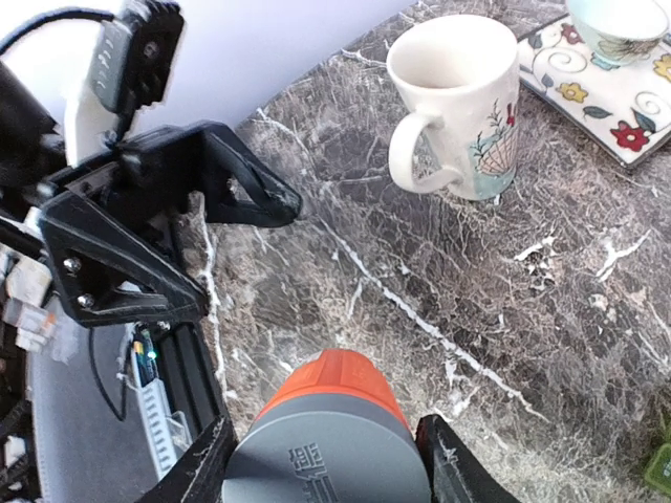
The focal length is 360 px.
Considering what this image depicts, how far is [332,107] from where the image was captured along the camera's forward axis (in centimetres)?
44.3

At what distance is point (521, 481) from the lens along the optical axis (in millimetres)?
193

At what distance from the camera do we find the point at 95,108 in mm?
146

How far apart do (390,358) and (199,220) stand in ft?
1.043

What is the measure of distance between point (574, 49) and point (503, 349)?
0.350 m

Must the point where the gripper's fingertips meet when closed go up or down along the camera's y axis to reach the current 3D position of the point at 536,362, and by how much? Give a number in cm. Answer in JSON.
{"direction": "down", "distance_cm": 2.9}

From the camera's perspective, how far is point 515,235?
0.895 ft

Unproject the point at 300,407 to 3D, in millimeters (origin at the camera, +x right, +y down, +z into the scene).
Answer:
(-6, 37, 81)

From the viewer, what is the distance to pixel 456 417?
0.236 m

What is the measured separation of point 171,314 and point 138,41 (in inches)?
4.66

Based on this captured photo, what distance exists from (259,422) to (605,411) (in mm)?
250

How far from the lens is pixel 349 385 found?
100 millimetres

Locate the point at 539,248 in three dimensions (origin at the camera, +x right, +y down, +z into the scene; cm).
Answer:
(17.4, -0.3, 25.8)

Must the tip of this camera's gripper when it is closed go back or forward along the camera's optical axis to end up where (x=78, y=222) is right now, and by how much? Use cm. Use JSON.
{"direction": "forward", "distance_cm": 2.7}

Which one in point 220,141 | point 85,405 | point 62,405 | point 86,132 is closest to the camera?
point 86,132

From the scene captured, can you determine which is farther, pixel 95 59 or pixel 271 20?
pixel 271 20

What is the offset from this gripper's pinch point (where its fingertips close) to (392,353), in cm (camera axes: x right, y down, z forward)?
(5.4, 3.0, 18.6)

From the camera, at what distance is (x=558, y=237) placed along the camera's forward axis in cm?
25.4

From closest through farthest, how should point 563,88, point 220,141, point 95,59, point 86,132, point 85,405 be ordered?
point 95,59
point 86,132
point 220,141
point 563,88
point 85,405

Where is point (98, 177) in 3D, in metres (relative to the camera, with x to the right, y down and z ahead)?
(-0.118, -0.039, 0.158)

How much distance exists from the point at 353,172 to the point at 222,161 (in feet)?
0.657

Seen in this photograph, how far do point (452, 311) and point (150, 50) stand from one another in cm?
26.7

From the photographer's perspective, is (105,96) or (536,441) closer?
(105,96)

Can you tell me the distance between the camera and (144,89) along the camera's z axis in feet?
0.474

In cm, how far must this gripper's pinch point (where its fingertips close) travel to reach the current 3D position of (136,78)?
16.3

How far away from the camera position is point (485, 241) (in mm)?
282

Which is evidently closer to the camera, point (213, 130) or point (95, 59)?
point (95, 59)
